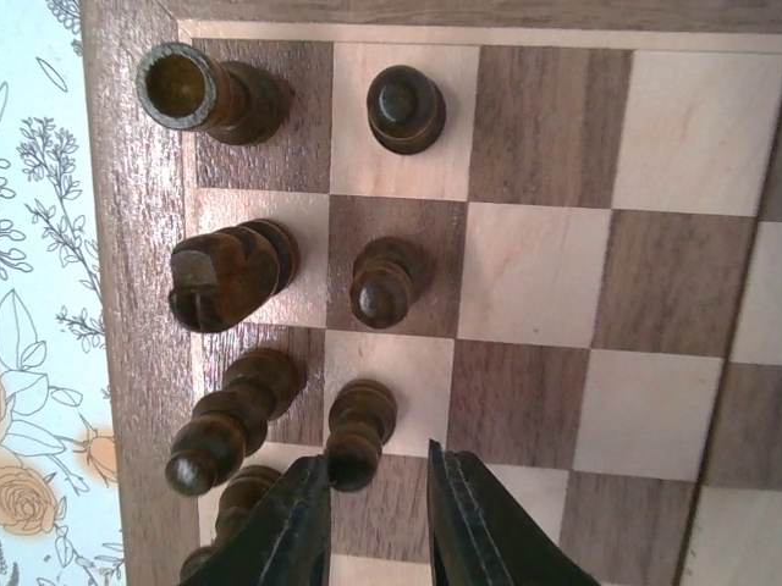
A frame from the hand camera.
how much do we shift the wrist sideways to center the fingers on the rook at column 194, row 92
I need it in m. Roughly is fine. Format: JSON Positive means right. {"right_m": -0.03}
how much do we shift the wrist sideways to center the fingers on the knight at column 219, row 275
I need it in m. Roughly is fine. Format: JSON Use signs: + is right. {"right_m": -0.03}
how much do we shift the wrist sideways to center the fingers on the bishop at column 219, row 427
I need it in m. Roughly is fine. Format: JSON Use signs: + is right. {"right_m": -0.03}
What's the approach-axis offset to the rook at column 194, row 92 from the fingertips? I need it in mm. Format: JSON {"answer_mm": 18}
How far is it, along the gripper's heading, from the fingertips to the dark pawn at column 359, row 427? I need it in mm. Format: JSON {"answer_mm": 12}
